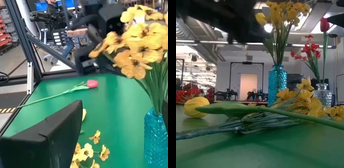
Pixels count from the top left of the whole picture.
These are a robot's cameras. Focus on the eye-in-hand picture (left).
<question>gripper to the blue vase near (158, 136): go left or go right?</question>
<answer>Right.</answer>
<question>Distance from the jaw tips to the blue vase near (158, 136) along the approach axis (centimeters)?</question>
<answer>13.2 centimeters.</answer>
